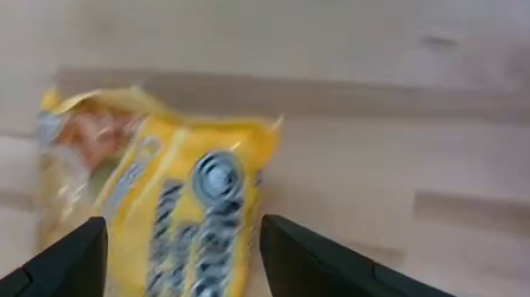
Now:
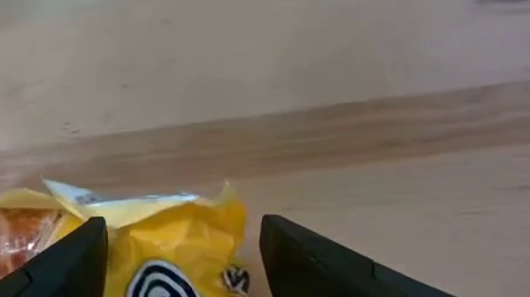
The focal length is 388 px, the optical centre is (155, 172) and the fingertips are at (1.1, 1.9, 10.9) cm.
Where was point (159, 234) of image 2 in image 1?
[226, 137]
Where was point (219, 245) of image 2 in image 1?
[261, 155]
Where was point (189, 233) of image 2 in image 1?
[245, 142]
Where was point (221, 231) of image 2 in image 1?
[263, 148]
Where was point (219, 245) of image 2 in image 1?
[261, 155]
